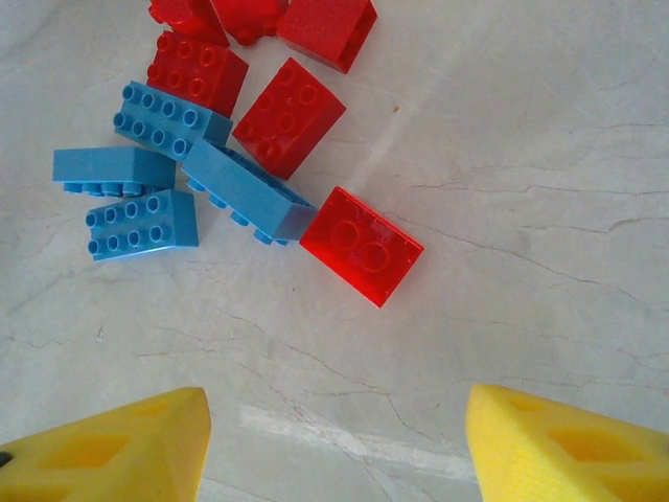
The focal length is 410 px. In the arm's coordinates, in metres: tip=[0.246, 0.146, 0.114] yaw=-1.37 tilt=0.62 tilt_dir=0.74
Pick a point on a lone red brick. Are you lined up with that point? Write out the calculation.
Lone red brick: pixel (363, 246)
Going straight down, the gripper lands at: (414, 341)
Error right in the image ≈ -0.017 m
Error up in the image ≈ 0.043 m
Image right, in the arm's axes = (cos(yaw), sin(yaw)) = (cos(-1.37), sin(-1.37)) = (0.199, -0.980)
Image up, in the arm's axes = (-sin(yaw), cos(yaw)) = (0.980, 0.199)
Move = error right × image right + error up × image up = -0.017 × (0.199, -0.980) + 0.043 × (0.980, 0.199) = (0.039, 0.025) m
Target = tip + move = (0.246, 0.146) + (0.039, 0.025) = (0.285, 0.171) m
Distance to move = √(0.039² + 0.025²) = 0.046 m
Lined up (within 0.02 m)? 0.046 ≥ 0.02, so no
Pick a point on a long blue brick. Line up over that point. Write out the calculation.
Long blue brick: pixel (246, 190)
Going straight down, the gripper lands at: (414, 341)
Error right in the image ≈ -0.068 m
Error up in the image ≈ 0.070 m
Image right, in the arm's axes = (cos(yaw), sin(yaw)) = (cos(-1.37), sin(-1.37)) = (0.199, -0.980)
Image up, in the arm's axes = (-sin(yaw), cos(yaw)) = (0.980, 0.199)
Move = error right × image right + error up × image up = -0.068 × (0.199, -0.980) + 0.070 × (0.980, 0.199) = (0.055, 0.081) m
Target = tip + move = (0.246, 0.146) + (0.055, 0.081) = (0.301, 0.227) m
Distance to move = √(0.055² + 0.081²) = 0.098 m
Lined up before the move (within 0.02 m)? 0.098 ≥ 0.02, so no
